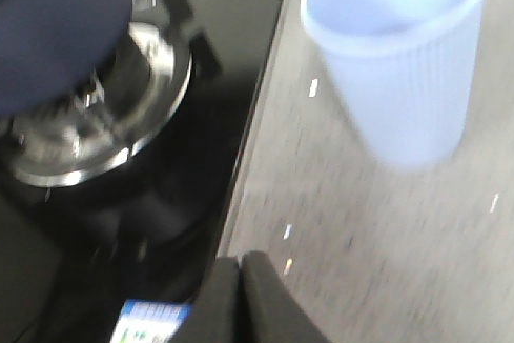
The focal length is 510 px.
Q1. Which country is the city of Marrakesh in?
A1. Morocco

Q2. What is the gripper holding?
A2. The gripper doesn't appear to be holding anything.

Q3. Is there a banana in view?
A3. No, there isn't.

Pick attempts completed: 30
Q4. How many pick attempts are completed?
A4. 30 pick attempts

Q5. teleop check: sideways distance from claw to the spot at (8, 6) in m?
A5. left 0.131

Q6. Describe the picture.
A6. A blurry view shows a light blue container on a grey surface, beside a glossy black surface with a round silver object and a dark blue item.

